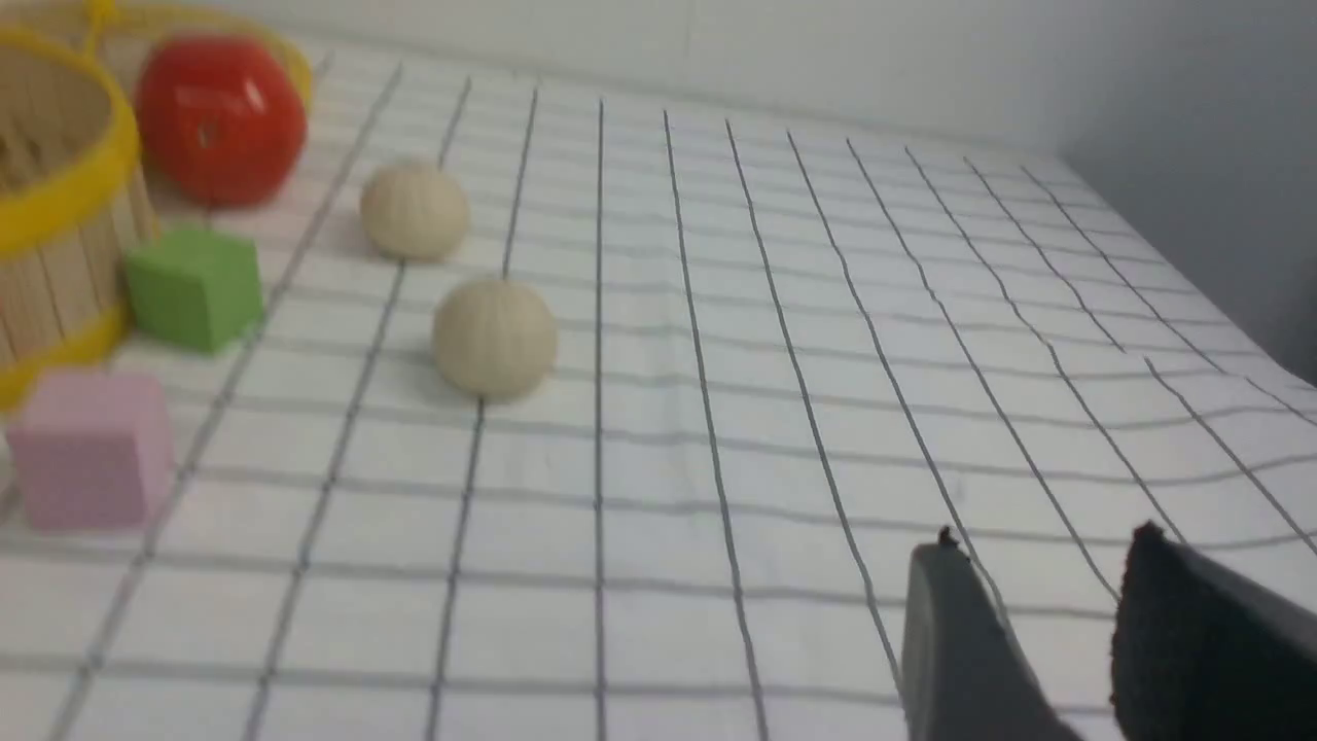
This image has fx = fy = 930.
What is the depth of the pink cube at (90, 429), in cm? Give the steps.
True size ≈ 5.3 cm
Edge pixels: (89, 367), (93, 530)
Size in pixels = √((93 − 89)² + (530 − 367)²) = 163 px
Depth = focal length × true size ÷ size in pixels = 930 × 5.3 ÷ 163 = 30.2 cm
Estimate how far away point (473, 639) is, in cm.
29.3
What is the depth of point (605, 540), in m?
0.34
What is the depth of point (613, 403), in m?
0.40
